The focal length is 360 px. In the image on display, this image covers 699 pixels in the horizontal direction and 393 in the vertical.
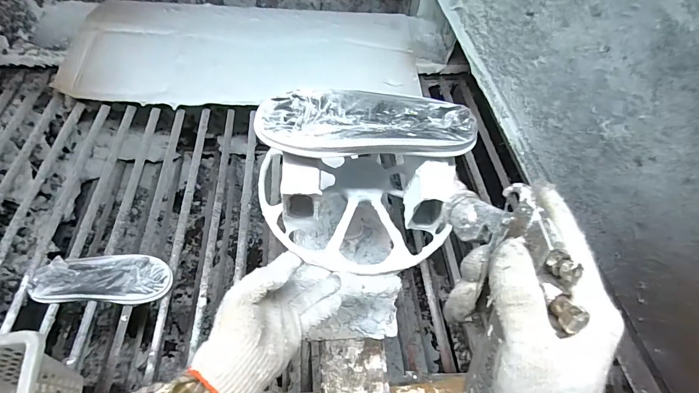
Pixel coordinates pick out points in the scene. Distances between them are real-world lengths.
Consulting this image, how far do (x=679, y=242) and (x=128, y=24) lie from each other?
4.498 feet

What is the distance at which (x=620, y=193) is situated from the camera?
1.726 feet

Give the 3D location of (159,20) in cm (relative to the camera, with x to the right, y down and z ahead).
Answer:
(-59.3, -54.9, 111.7)

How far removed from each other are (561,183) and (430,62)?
64.1cm

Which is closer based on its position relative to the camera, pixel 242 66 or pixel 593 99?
pixel 593 99

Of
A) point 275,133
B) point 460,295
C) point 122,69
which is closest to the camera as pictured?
point 460,295

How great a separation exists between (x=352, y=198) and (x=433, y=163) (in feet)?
0.406

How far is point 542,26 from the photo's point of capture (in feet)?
2.253

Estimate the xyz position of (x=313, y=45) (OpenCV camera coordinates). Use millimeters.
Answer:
(-114, -476, 1125)

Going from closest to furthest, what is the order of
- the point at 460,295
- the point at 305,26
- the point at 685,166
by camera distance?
the point at 460,295 → the point at 685,166 → the point at 305,26

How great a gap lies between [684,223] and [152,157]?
4.363 ft

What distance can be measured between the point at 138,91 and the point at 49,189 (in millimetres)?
409

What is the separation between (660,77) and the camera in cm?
46.6

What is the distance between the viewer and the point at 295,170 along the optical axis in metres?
0.411

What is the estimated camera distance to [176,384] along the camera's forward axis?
0.313 metres

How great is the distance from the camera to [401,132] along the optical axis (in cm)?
39.5

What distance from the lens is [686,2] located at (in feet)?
1.421

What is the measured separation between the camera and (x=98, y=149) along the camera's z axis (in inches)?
46.58

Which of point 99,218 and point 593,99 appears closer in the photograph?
point 593,99

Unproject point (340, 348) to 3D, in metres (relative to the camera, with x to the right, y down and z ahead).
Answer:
(-0.014, 0.249, 0.588)

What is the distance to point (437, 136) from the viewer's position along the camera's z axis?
15.65 inches

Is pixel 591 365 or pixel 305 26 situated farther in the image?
pixel 305 26

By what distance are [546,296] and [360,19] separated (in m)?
1.168
